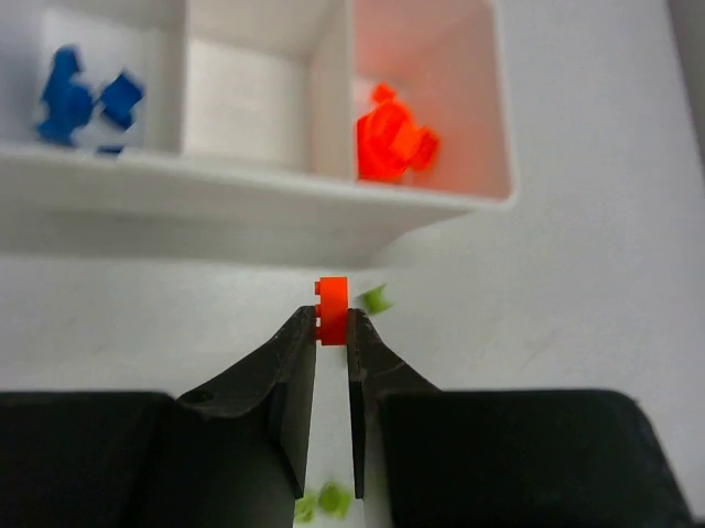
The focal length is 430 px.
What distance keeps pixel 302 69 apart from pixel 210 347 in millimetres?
198

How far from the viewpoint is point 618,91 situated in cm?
46.0

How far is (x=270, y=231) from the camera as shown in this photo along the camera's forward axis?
0.279 metres

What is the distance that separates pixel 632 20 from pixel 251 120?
484mm

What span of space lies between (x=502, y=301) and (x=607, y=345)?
12.6cm

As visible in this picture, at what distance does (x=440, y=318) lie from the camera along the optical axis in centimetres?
32.1

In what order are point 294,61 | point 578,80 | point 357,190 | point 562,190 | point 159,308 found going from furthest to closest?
point 578,80 → point 562,190 → point 294,61 → point 159,308 → point 357,190

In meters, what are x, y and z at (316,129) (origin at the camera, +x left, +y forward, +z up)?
(0.026, 0.293, 0.096)

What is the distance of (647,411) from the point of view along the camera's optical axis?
39.7cm

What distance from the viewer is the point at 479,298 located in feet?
1.112

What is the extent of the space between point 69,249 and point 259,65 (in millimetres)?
166

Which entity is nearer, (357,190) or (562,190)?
(357,190)

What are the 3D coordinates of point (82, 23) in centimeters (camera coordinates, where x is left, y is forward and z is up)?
(16.0, 24.9, 14.4)

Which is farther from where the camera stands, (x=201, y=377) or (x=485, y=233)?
(x=485, y=233)

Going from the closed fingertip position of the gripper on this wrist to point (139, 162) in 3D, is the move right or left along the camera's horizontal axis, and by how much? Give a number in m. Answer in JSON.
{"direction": "left", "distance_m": 0.076}

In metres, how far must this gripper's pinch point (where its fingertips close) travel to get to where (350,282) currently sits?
0.147

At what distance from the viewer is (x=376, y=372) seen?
8.8cm

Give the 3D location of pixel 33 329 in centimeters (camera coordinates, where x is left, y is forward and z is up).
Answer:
(16.6, 22.0, -3.1)

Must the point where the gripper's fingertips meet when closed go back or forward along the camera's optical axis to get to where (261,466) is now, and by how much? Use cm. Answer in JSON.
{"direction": "back", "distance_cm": 9.2}

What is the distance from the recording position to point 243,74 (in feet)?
0.929

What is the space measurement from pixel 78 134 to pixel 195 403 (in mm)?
235

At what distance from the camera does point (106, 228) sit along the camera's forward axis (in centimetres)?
24.0

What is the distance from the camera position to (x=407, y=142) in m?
0.282

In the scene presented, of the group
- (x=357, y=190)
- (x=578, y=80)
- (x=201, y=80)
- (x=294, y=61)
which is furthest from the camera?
(x=578, y=80)

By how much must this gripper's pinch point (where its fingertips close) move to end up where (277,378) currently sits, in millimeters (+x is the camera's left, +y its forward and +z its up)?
(10, -65, -5)

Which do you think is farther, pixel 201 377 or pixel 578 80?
pixel 578 80

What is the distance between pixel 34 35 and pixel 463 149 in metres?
0.253
